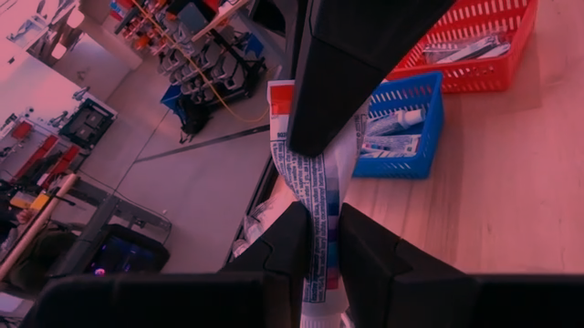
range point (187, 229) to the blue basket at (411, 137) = 2.40 meters
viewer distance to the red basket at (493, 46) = 0.33 meters
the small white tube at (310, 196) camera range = 0.10 meters
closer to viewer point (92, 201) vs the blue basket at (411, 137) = The blue basket at (411, 137)
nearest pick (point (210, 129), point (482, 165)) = Point (482, 165)
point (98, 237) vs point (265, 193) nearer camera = Point (265, 193)
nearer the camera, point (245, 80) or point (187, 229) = Point (187, 229)
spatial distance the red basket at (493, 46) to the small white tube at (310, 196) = 0.35 meters
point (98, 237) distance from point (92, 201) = 0.33 meters
